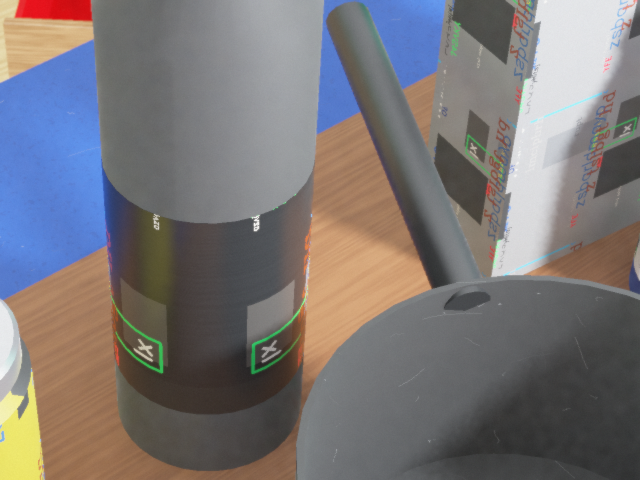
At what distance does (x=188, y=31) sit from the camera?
0.556 meters

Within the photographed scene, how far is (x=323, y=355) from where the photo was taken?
0.774m

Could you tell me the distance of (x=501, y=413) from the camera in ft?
2.326

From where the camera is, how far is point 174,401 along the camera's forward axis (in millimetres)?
687

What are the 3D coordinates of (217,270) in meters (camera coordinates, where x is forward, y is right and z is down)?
(0.630, -0.041, 0.012)

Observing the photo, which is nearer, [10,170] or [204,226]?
[204,226]

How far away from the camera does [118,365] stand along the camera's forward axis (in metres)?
0.707

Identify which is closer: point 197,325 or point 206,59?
point 206,59

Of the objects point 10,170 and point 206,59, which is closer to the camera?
point 206,59

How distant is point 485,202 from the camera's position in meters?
0.784

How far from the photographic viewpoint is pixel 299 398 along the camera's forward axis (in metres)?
0.734

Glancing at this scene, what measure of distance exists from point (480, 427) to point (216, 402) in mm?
124

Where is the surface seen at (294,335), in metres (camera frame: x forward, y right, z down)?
(0.689, -0.011, 0.042)

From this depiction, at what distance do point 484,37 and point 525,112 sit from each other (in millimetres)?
40

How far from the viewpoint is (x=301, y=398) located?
2.468 ft

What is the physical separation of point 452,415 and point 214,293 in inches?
5.33

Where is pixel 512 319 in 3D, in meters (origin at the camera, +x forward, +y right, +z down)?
(0.669, 0.083, 0.034)

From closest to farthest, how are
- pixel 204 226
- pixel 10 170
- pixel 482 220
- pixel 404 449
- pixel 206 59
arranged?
pixel 206 59 → pixel 204 226 → pixel 404 449 → pixel 482 220 → pixel 10 170

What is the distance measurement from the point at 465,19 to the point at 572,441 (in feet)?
0.670

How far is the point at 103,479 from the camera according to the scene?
2.334ft

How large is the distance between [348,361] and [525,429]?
127 millimetres

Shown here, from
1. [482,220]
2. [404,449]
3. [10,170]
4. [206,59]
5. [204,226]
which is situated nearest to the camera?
[206,59]

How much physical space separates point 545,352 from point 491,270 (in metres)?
0.125
